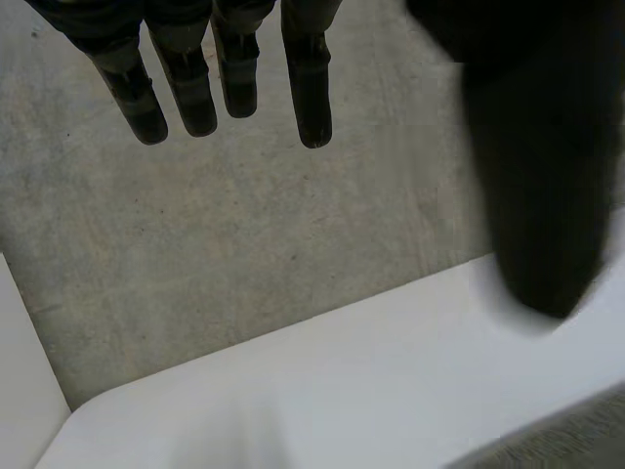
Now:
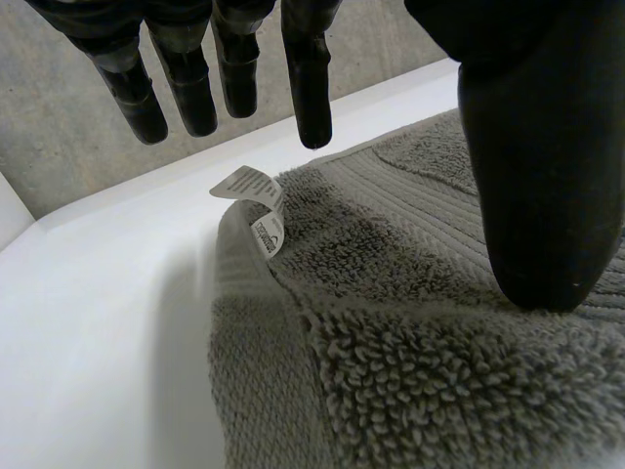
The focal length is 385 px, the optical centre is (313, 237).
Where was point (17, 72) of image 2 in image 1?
[87, 271]
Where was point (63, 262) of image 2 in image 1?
out of view
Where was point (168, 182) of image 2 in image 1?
[213, 393]
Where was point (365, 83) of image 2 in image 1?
[403, 280]
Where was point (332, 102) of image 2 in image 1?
[371, 298]
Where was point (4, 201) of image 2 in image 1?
[46, 397]
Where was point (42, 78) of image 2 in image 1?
[108, 275]
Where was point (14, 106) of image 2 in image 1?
[77, 300]
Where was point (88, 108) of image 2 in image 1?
[143, 302]
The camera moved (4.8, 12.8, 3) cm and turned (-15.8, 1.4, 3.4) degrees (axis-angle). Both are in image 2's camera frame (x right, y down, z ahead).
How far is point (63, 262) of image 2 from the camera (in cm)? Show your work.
Same point in image 1: out of view, so can't triangulate
Estimated depth: about 31.7 cm
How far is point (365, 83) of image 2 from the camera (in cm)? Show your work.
Same point in image 1: (403, 280)
Lens distortion: small
Corrected for the turn = (403, 280) rotated by (15.8, -1.4, -3.4) degrees = (393, 168)
Shift in y = 168 - 83 = 85 px
Pixels from centre = 168 - 237 = -69 px
Depth = (focal length * move down - pixels from centre * move ahead) / shift = (385 * 12.8 - (-69) * 3) / 85 = (4928 - (-207)) / 85 = 5135 / 85 = 60.4 cm
